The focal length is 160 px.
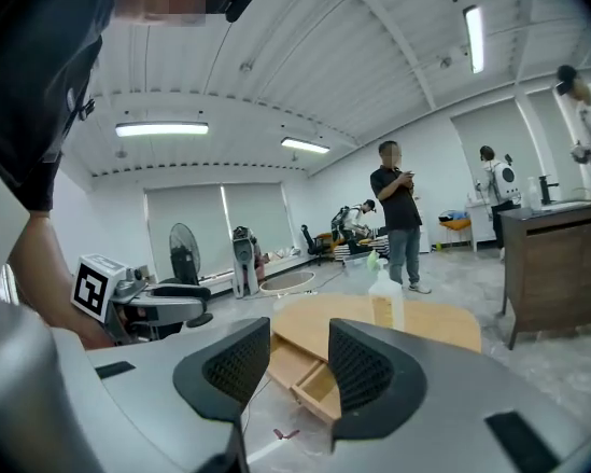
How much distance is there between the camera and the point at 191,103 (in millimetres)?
1509

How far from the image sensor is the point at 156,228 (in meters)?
2.836

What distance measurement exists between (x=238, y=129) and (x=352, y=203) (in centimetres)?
326.1

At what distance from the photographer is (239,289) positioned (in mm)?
2988

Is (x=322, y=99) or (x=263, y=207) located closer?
(x=322, y=99)

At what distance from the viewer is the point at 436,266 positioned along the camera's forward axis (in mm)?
1969

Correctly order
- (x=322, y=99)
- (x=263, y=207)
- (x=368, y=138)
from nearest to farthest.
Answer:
(x=322, y=99)
(x=368, y=138)
(x=263, y=207)

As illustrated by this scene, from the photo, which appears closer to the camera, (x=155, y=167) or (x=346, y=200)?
(x=155, y=167)

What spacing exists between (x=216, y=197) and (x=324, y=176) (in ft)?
10.354

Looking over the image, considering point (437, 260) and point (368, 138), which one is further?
point (368, 138)

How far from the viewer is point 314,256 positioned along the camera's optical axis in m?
4.817

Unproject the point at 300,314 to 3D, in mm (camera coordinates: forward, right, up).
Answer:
(891, 31, -453)

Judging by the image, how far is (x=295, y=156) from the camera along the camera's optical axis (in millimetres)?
3360

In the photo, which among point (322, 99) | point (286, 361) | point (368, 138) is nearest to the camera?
point (286, 361)

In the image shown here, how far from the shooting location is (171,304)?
0.564 ft

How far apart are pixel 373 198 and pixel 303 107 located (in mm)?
2646

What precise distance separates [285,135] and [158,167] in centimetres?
276.9

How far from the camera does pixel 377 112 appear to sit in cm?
256.3

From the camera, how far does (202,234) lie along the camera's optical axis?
11.201ft

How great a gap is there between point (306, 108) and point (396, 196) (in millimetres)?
2130

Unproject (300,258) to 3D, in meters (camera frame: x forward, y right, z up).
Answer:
(4.586, 0.151, -0.617)

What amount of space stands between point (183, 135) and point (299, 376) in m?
3.341

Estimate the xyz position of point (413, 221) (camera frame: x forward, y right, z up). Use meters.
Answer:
(1.334, 1.124, 0.149)
